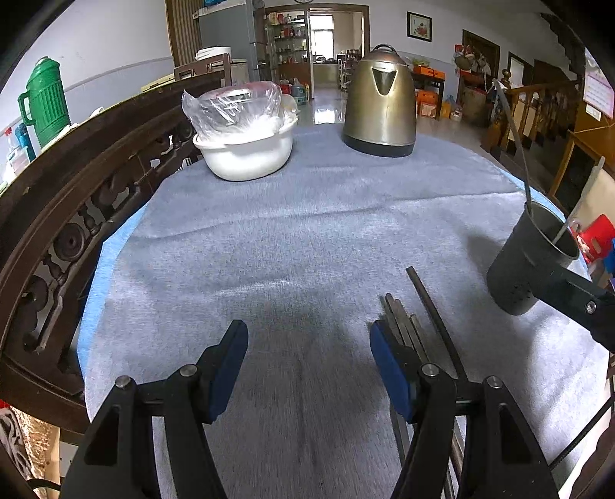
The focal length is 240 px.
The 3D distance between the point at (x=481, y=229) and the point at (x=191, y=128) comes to 0.692 m.
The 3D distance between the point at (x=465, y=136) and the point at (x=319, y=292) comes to 3.548 m.
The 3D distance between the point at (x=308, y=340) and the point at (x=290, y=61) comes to 4.501 m.
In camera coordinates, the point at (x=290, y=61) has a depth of 2.937 m.
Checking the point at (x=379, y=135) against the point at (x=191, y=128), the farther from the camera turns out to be the point at (x=191, y=128).
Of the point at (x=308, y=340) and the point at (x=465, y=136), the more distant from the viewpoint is the point at (x=465, y=136).
